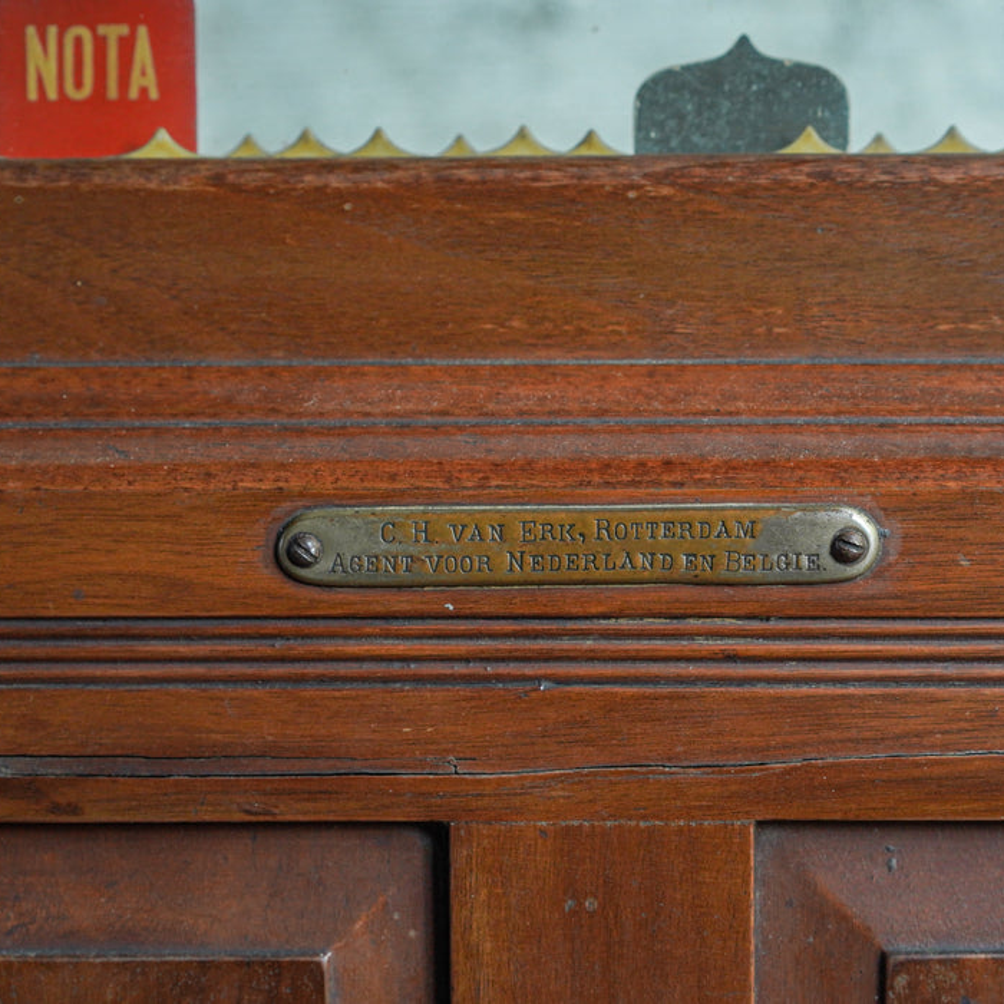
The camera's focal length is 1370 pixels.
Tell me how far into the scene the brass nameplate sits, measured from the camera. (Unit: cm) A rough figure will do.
21
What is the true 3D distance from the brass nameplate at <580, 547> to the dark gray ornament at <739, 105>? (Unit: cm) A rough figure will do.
8
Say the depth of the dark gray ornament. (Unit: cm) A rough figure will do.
24
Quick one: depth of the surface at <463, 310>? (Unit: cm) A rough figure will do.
22
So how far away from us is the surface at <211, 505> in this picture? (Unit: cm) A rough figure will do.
22
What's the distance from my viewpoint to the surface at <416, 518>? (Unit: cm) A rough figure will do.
21
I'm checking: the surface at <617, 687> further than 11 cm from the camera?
Yes
